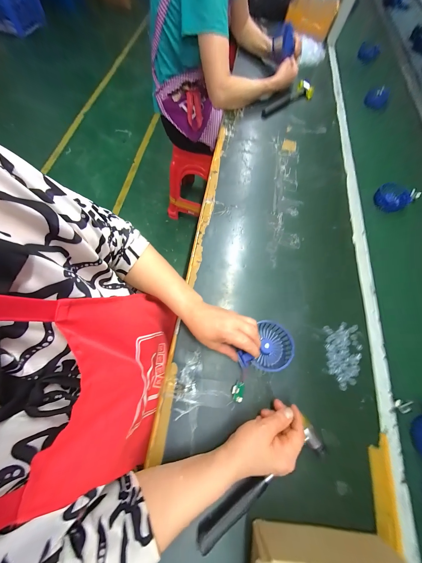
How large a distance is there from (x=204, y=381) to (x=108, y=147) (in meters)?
1.76

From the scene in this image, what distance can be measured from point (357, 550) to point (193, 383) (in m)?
0.30

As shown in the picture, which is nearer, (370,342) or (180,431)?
(180,431)

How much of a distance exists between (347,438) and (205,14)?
1001 millimetres

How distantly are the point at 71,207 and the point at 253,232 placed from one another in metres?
0.37

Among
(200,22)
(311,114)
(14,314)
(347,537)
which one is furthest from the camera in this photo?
(311,114)

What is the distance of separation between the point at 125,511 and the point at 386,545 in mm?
366

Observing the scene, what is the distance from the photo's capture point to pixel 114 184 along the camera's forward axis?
1397mm

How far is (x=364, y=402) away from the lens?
1.144 ft

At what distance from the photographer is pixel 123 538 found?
21.8 cm

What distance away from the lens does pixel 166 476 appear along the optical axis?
0.27 m

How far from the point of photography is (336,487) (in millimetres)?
306

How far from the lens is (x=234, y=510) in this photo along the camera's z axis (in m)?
0.28

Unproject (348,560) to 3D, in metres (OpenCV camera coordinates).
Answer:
(0.172, 0.351, 0.239)

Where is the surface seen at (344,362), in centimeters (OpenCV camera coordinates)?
(26.1, 15.9, 37.2)

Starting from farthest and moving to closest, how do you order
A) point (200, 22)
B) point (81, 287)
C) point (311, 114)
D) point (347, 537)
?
point (311, 114)
point (200, 22)
point (347, 537)
point (81, 287)

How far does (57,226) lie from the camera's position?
0.19 metres

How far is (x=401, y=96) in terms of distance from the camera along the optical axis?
3.292 ft

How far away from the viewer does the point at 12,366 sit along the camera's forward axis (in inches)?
6.36

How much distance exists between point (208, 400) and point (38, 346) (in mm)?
277

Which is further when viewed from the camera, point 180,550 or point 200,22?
point 200,22

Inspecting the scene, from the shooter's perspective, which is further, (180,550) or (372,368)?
(372,368)

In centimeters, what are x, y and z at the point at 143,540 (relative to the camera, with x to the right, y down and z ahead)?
(-7.8, 30.0, 22.0)
